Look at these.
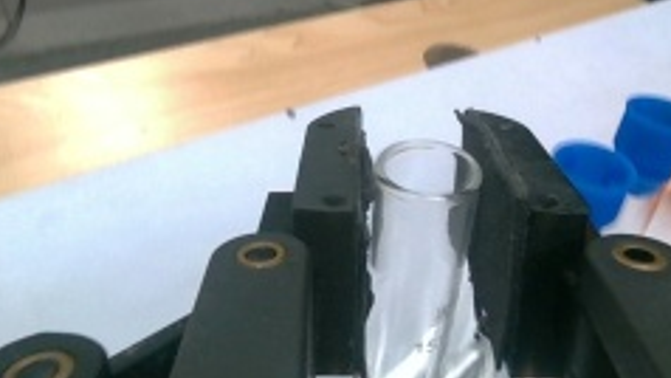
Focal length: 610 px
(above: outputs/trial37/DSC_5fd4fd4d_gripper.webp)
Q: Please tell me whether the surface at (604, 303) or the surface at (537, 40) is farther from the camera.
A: The surface at (537, 40).
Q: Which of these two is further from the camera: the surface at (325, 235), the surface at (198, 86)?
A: The surface at (198, 86).
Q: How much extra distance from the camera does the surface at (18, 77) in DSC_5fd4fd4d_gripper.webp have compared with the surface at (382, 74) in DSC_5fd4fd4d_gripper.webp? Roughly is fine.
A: 96 cm.
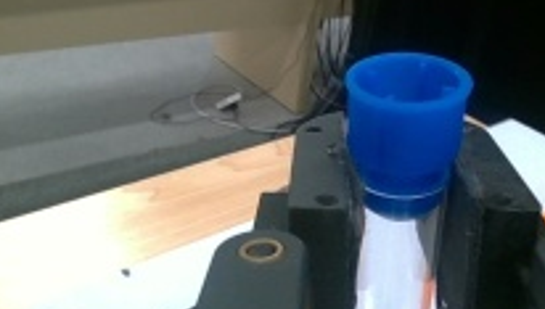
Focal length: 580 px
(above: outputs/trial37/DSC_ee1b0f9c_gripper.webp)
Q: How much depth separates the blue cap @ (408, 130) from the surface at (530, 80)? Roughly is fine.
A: 111 cm.
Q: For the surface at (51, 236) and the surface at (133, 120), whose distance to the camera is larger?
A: The surface at (133, 120).
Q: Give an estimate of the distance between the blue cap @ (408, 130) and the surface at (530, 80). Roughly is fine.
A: 124 cm.
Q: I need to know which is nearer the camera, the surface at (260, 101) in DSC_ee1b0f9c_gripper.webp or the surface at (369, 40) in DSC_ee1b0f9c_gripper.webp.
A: The surface at (369, 40) in DSC_ee1b0f9c_gripper.webp.
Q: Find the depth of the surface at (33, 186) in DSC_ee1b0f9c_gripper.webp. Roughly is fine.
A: 152 cm.
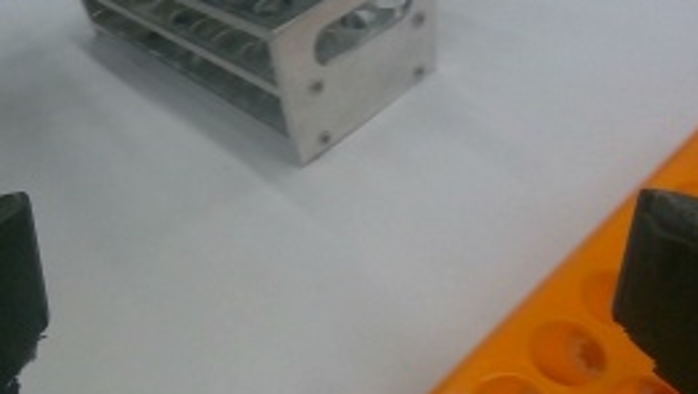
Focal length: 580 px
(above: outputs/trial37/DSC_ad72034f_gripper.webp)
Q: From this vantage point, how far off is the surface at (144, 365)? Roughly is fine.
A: 22 cm.
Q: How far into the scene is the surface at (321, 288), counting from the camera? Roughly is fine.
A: 23 cm.
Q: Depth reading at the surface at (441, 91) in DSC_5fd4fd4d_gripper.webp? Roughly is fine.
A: 35 cm.
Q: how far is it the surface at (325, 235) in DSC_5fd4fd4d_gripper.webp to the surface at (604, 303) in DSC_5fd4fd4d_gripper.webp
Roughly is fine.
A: 3 cm.
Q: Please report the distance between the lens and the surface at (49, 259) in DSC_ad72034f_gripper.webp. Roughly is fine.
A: 26 cm.
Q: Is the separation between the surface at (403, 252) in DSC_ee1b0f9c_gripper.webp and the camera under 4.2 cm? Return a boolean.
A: False
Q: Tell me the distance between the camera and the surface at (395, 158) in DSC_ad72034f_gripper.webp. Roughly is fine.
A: 28 cm.
